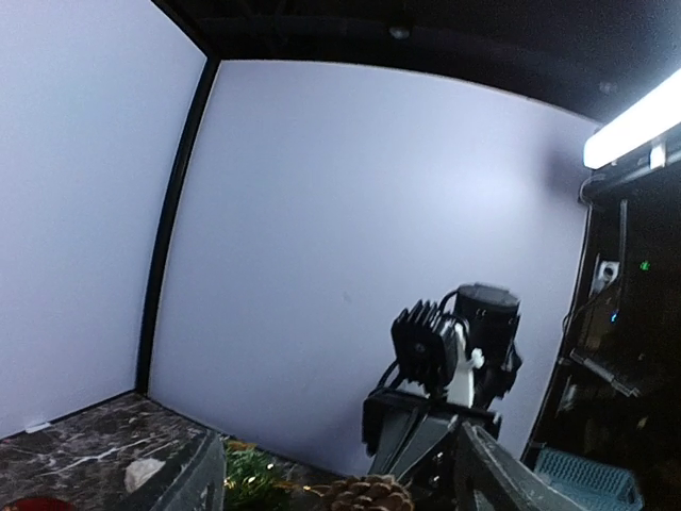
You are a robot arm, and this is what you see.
Q: Say whether the arm needs to shift left or right to align with the brown pine cone. Tell me briefly.
A: It's right for the brown pine cone.
Q: If the hand keeps moving straight where it points, how far until the fingertips are level with the brown pine cone? Tell me briefly.
A: The brown pine cone: 2.6cm.
Q: In the tool frame, what's the up-or-down component of the offset to the brown pine cone from the tool axis? Tell me briefly.
A: Shift 7.2cm down to line up.
